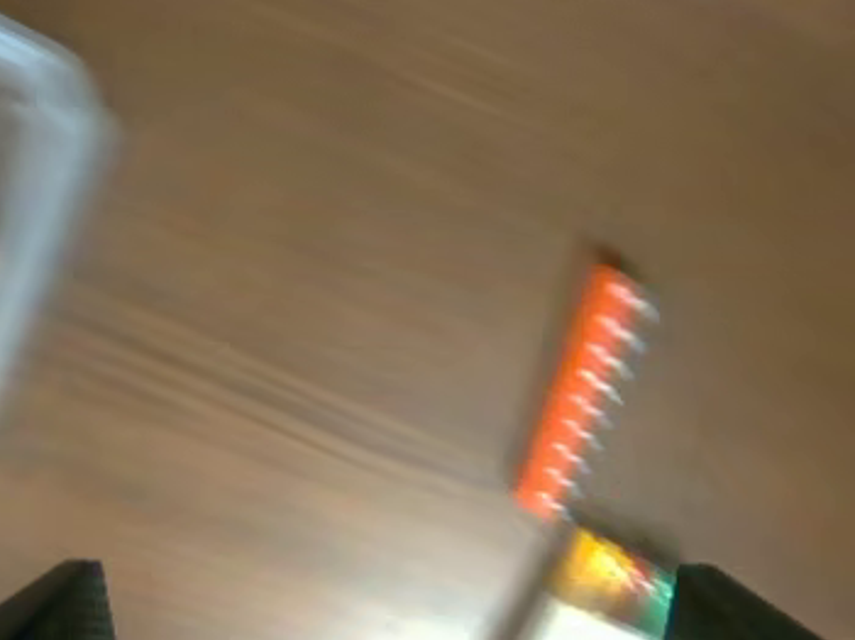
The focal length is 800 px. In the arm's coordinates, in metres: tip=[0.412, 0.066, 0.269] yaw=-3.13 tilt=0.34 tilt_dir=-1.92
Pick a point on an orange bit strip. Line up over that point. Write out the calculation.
Orange bit strip: at (599, 338)
Spot straight below the gripper: (306, 319)
Error right in the image ≈ 0.136 m
Error up in the image ≈ -0.008 m
Image right, in the arm's axes = (cos(yaw), sin(yaw)) = (cos(-3.13), sin(-3.13)) = (-1.000, -0.012)
Image up, in the arm's axes = (-sin(yaw), cos(yaw)) = (0.012, -1.000)
Move = error right · image right + error up · image up = 0.136 · (-1.000, -0.012) + (-0.008) · (0.012, -1.000) = (-0.136, 0.006) m
Goal = tip + move = (0.412, 0.066) + (-0.136, 0.006) = (0.276, 0.072) m
Length of the move = √((-0.136)² + 0.006²) = 0.136 m
Lined up before the move (within 0.02 m)? 0.136 ≥ 0.02, so no
